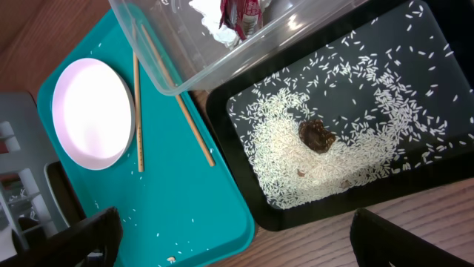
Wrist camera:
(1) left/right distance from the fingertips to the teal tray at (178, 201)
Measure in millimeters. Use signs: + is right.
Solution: -90
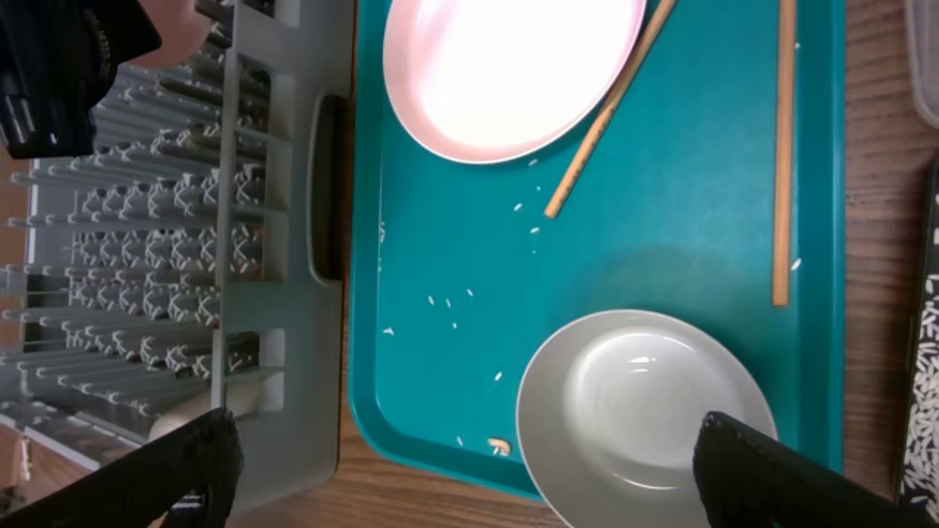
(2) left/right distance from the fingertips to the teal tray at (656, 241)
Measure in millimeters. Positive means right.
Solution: 106
